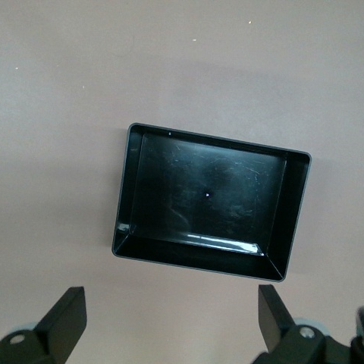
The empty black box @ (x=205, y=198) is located 45cm from the end effector's fingertips.
